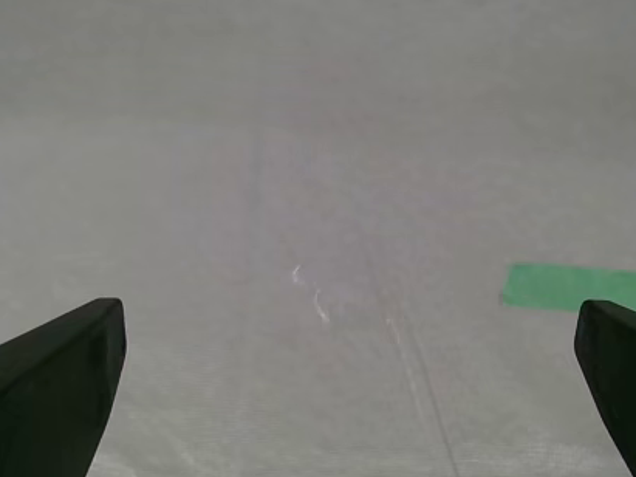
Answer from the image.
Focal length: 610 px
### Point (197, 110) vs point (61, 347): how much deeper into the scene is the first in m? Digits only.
0.185

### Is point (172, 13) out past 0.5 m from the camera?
No.

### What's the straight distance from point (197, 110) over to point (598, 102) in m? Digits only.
0.176

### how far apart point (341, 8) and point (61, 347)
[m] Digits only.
0.227

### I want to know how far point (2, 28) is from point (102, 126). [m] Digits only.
0.068

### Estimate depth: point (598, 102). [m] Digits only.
0.267

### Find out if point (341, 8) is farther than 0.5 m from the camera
No.

